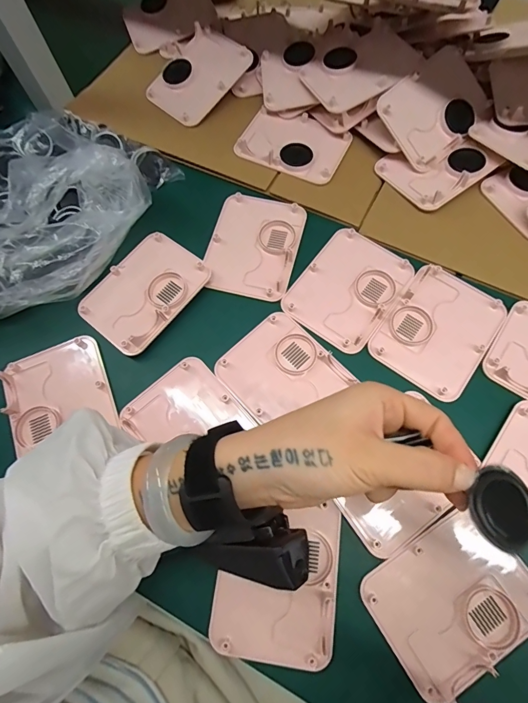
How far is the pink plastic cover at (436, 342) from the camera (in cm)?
37.3
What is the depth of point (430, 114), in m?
0.423
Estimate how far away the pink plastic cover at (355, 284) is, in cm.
39.4
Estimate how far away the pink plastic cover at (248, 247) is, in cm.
41.7
